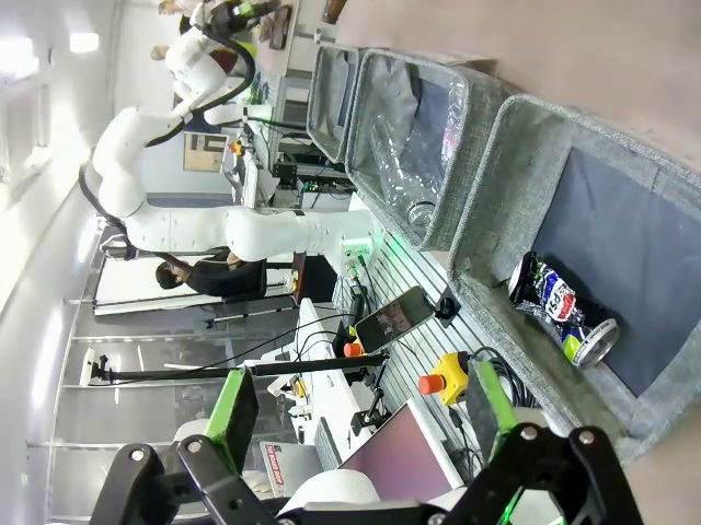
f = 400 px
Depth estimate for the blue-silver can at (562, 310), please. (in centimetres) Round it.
33 cm.
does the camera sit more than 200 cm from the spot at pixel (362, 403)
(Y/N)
N.
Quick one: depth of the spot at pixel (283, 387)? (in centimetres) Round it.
152 cm.
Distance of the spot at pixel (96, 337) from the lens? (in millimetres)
3182 mm.
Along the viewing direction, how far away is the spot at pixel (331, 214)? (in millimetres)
1073 mm.
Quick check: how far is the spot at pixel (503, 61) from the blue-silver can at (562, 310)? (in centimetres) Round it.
32 cm.
